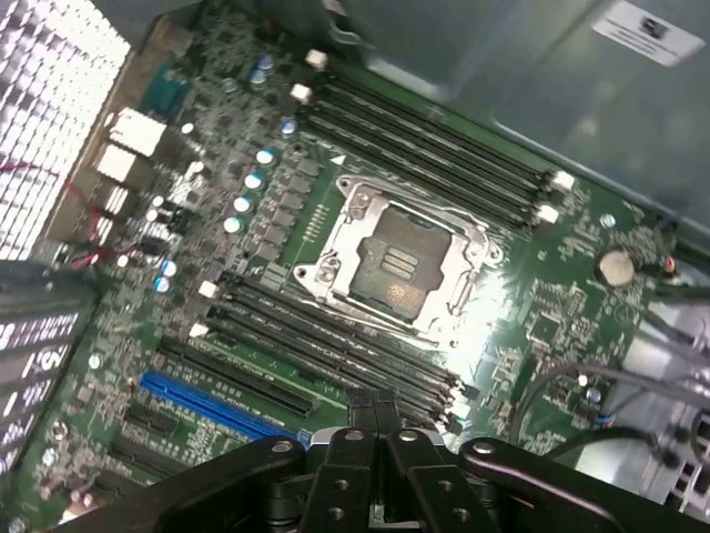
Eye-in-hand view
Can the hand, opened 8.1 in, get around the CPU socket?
Yes.
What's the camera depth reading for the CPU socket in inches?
9.7
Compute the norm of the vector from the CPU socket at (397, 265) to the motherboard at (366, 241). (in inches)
0.9
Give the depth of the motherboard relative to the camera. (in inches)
9.6
